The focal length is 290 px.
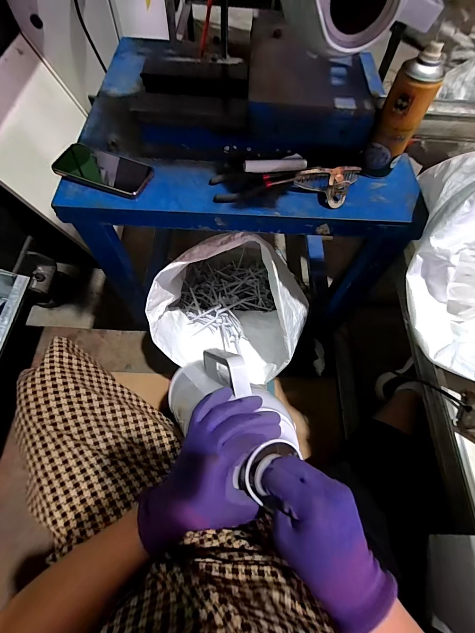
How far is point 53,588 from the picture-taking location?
11.35 inches

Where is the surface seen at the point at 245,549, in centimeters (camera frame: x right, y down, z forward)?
(1.0, 28.5, 35.8)

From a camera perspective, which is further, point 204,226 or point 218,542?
point 204,226

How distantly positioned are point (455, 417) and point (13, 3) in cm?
156.0

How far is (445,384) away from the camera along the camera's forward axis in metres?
0.45

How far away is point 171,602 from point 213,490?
0.11 metres

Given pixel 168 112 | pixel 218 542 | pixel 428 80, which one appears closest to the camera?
pixel 218 542

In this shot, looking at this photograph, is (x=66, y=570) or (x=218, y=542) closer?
(x=66, y=570)

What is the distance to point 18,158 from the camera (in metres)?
0.91

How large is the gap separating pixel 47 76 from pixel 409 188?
1.25 metres

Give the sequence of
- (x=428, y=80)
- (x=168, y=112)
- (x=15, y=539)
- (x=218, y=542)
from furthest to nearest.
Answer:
(x=15, y=539) > (x=168, y=112) > (x=428, y=80) > (x=218, y=542)

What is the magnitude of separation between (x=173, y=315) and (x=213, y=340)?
0.426 ft

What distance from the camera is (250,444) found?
0.32 metres

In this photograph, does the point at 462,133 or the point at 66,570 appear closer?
the point at 66,570

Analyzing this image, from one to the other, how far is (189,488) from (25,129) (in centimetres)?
116.9

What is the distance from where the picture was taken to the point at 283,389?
86.7 cm

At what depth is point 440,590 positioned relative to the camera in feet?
1.34

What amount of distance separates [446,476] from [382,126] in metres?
0.55

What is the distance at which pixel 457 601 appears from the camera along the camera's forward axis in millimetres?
377

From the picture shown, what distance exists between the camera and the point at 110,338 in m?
0.94

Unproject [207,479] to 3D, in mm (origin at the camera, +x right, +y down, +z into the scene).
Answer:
(-31, 169, 301)

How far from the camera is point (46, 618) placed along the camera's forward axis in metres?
0.28

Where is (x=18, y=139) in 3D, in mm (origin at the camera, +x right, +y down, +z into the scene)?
(-678, -549, 906)
